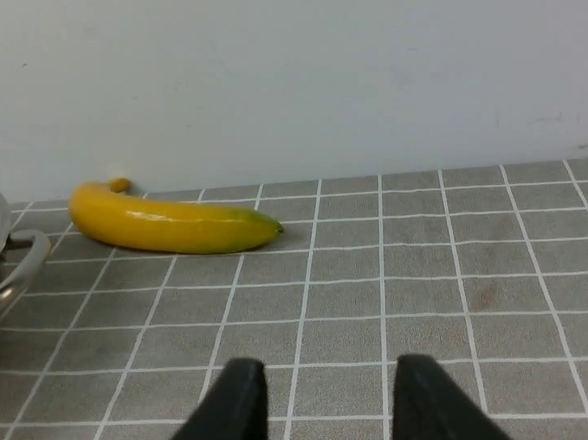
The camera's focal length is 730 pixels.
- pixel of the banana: 167,228
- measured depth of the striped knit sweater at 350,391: No striped knit sweater visible
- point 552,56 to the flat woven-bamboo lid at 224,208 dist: No flat woven-bamboo lid in view
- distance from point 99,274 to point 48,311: 4.1cm
